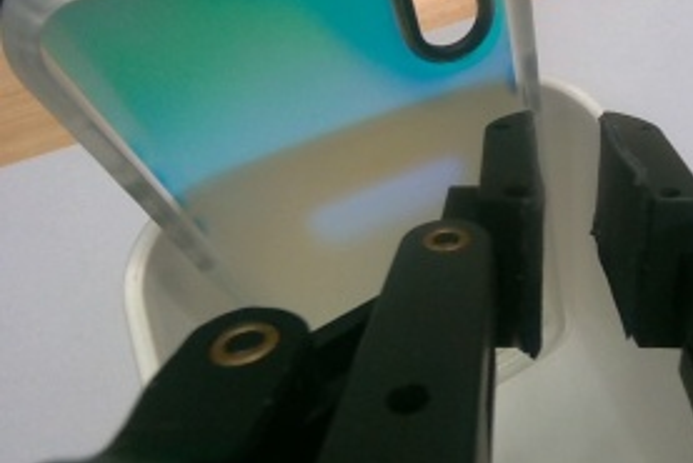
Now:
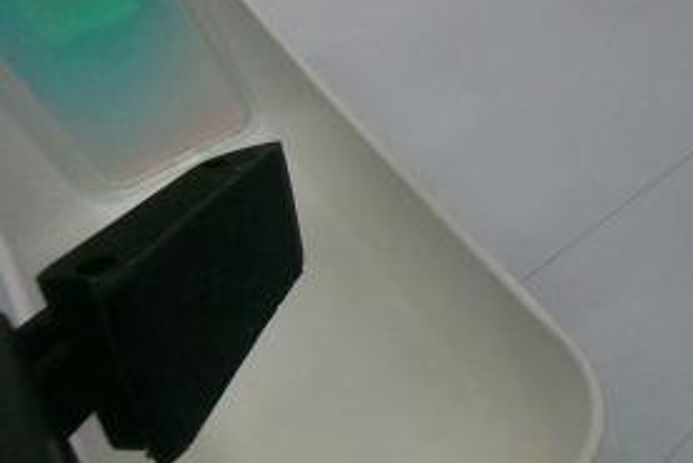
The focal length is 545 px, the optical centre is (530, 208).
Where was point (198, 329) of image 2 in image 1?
on the gripper
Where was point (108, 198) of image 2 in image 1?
hidden
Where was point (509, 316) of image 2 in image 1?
out of view
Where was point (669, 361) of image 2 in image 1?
out of view
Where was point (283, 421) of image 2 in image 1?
out of view
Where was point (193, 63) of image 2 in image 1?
hidden
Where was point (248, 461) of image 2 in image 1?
out of view
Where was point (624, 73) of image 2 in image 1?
out of view
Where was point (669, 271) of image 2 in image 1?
out of view
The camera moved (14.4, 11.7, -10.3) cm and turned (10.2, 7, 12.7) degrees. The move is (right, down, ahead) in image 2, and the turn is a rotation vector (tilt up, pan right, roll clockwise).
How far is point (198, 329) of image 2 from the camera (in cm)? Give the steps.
Match in image 1: it moves with the camera, so can't triangulate
Depth by eye ~ 6.6 cm
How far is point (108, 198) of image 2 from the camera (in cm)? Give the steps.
Match in image 1: hidden, so can't triangulate
Depth by eye ~ 25.1 cm
